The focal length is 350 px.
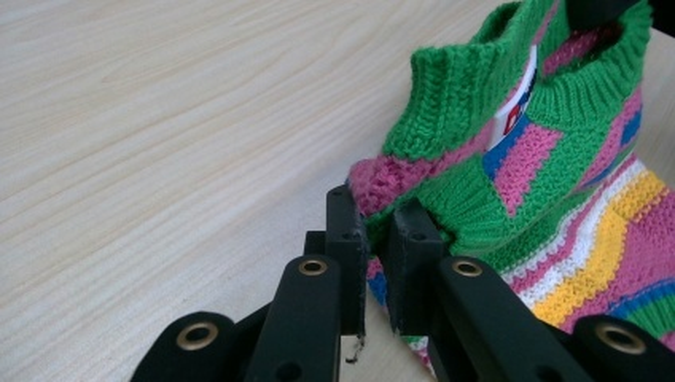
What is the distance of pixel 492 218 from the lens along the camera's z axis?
109mm

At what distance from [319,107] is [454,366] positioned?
0.18 m

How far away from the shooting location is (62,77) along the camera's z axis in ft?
0.69

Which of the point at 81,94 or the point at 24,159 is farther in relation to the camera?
the point at 81,94

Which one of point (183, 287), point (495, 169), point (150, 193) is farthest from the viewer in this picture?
point (150, 193)

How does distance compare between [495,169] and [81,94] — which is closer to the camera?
[495,169]

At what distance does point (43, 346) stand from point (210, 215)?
79 mm

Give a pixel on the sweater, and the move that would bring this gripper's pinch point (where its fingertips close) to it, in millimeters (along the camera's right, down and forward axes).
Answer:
(550,167), offset (64, -16, 5)

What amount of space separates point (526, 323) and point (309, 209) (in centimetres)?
13.2

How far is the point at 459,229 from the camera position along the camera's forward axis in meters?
0.10

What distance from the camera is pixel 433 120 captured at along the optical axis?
0.284 feet

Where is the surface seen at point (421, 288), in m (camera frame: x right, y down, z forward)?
(0.019, 0.022, 0.078)

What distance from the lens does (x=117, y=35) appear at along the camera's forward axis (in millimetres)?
235

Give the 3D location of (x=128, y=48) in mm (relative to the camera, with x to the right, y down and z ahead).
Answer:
(-140, -95, 229)

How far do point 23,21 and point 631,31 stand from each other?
0.34 meters

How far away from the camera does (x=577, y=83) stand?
0.12 metres

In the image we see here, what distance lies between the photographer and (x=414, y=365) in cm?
14.4

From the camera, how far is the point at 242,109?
211 mm
